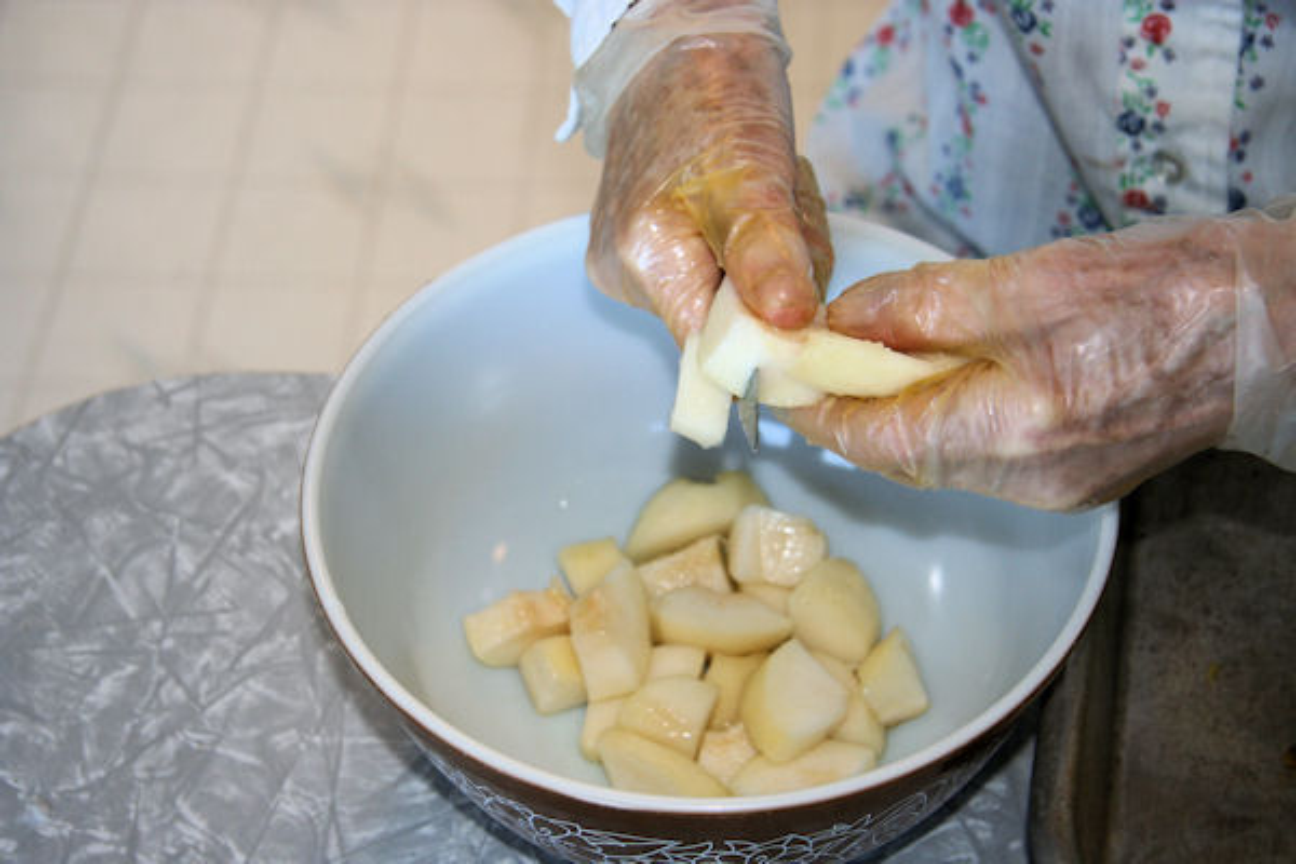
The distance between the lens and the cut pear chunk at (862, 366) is 564 mm.
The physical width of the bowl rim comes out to 216 mm.
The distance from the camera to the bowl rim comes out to 531 mm.
